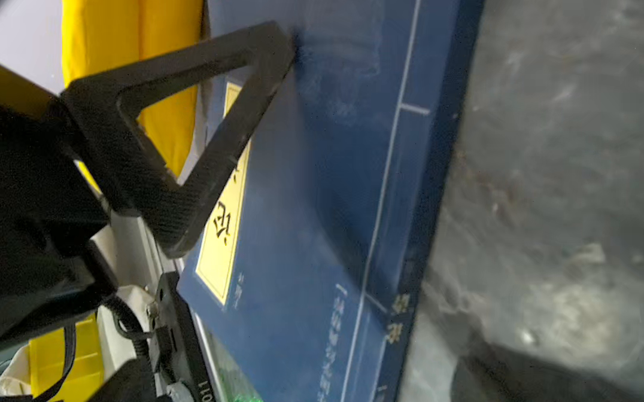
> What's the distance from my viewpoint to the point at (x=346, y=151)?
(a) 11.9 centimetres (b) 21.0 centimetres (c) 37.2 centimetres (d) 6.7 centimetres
(a)
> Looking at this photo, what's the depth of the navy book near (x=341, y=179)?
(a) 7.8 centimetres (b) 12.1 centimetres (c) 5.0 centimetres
(b)
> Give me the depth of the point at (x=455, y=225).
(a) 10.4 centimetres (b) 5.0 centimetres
(a)
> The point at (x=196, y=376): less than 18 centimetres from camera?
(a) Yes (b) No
(b)
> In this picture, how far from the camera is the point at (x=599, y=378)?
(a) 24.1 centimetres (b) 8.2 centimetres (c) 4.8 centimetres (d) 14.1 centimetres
(b)
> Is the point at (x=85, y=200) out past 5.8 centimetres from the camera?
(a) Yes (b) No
(a)
